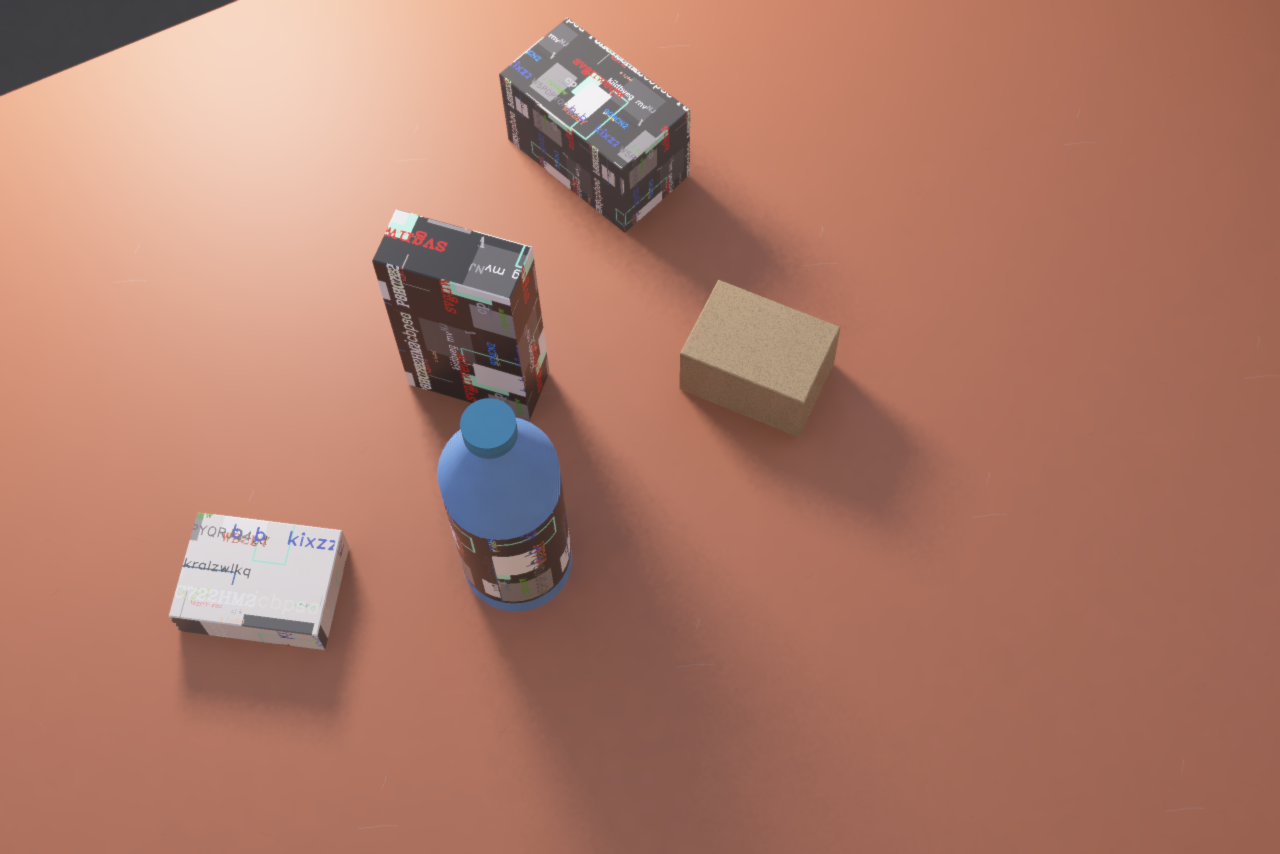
Input: How far off is the bottle at 506,507 from whoever took this picture? Give it in m. Use a full sentence.
Output: The distance between the camera and the bottle at 506,507 comes out to 0.956 metres.
Input: Pixel 110,4 — depth? Give it in m. Use a full sentence.
Output: The distance between the camera and pixel 110,4 comes out to 2.310 metres.
Input: quick check: pixel 460,333 or pixel 1124,147 closer to cam? Use a full sentence.
Output: From the camera's viewpoint, the closer of pixel 460,333 and pixel 1124,147 is pixel 460,333.
Input: depth from camera for pixel 320,635
Give it in m. Use a full sentence.
Output: The depth at pixel 320,635 is 1.060 metres.
Input: How far back from the lens is the box at 260,581? Give it in m. Use a full sentence.
Output: The box at 260,581 has a depth from the camera of 1.068 metres.
Input: Which of pixel 473,518 or pixel 269,362 is the shorter distance from the camera? Use a full sentence.
Output: Of pixel 269,362 and pixel 473,518, the one nearer the lens is pixel 473,518.
Input: I'd like to know the distance between the box at 260,581 and the bottle at 506,507. Give it in m. Use a full sentence.
Output: The box at 260,581 and the bottle at 506,507 sit about 0.202 metres from each other.
